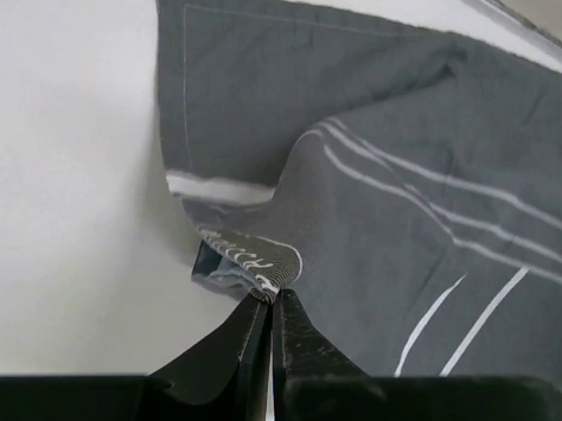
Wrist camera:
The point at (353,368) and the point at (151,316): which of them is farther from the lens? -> Probably the point at (151,316).
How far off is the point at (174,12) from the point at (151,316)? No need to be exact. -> That's roughly 24 cm.
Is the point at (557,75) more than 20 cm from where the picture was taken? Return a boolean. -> true
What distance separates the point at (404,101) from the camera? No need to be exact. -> Estimated at 42 cm.
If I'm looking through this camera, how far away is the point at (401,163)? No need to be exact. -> Maybe 40 cm.
